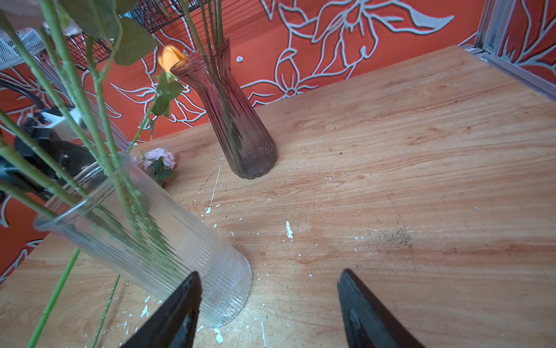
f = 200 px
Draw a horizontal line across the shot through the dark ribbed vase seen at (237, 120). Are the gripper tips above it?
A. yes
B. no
B

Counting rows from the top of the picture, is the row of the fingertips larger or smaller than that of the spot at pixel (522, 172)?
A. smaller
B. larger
B

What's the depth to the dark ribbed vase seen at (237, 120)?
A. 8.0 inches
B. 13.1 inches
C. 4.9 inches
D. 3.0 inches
B

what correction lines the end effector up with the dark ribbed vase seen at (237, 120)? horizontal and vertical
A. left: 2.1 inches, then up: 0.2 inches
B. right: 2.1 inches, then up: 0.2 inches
A

